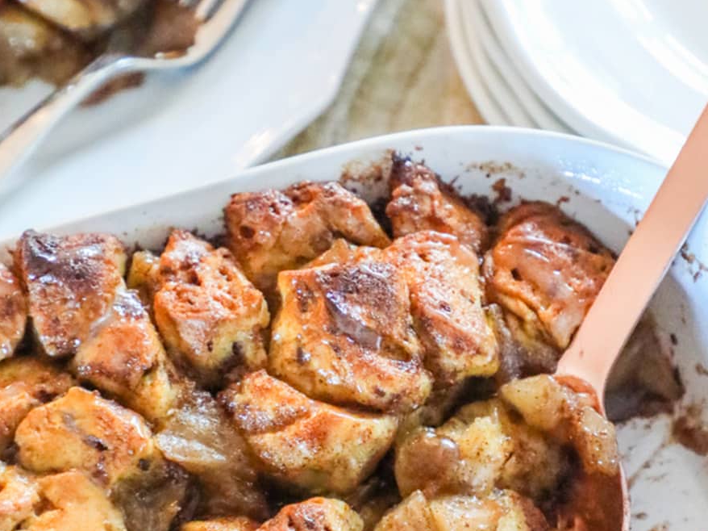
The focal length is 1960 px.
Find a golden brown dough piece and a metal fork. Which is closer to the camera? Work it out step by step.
Golden brown dough piece: pixel (351, 332), depth ~ 46.3 cm
Metal fork: pixel (99, 73), depth ~ 59.4 cm
Depths: 46.3 < 59.4
Closer: golden brown dough piece
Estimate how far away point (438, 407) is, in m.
0.475
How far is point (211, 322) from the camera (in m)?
0.466
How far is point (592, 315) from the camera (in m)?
0.484
